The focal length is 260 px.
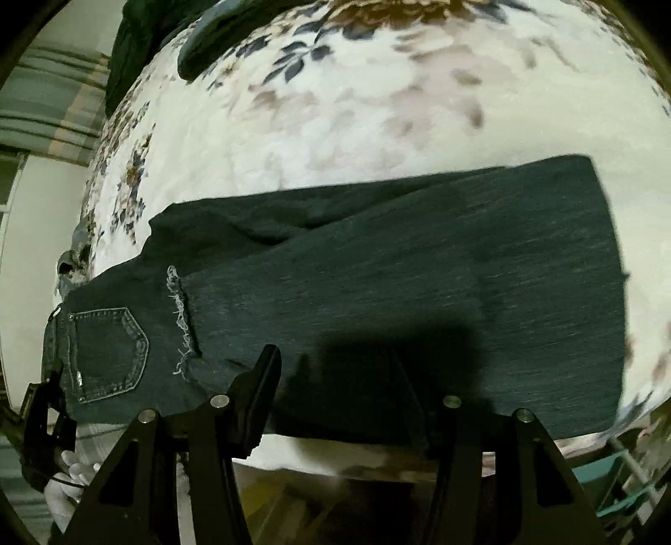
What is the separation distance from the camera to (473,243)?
97 mm

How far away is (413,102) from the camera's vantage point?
11.6 centimetres

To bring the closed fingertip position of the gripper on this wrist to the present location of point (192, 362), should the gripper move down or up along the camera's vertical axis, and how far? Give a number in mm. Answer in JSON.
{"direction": "down", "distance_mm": 30}

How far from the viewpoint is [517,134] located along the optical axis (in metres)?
0.093

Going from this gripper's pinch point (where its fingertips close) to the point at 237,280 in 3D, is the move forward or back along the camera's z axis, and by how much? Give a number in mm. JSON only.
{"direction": "forward", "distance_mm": 29}

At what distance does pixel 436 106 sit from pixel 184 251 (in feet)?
0.717

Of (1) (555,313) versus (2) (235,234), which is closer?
(1) (555,313)

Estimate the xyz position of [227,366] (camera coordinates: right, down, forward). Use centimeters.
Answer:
(-7.9, 5.9, 17.4)

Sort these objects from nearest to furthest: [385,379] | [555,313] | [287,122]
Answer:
[555,313] → [385,379] → [287,122]

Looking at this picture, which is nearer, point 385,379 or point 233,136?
point 385,379

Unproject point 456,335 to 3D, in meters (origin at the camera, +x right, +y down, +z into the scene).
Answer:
(0.053, 0.021, 0.101)

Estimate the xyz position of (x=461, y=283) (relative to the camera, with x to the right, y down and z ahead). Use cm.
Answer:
(5.5, -0.1, 10.1)

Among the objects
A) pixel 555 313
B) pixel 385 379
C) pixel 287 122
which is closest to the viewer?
pixel 555 313

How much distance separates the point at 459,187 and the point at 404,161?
3.9 cm

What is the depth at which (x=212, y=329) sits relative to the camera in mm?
179

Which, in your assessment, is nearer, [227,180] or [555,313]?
[555,313]

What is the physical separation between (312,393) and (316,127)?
161mm

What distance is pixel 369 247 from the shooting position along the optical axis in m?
0.118

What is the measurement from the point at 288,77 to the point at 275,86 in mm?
13

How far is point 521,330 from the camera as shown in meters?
0.087

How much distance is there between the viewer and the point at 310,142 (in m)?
0.146

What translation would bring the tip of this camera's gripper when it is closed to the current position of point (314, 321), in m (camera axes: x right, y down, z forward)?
(-0.011, -0.018, 0.004)

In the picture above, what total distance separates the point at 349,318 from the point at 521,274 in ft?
0.273

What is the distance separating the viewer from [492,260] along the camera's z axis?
0.095 metres

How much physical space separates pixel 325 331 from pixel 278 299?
3.4 cm

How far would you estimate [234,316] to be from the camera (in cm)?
16.4

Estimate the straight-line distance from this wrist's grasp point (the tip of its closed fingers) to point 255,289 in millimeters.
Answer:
64
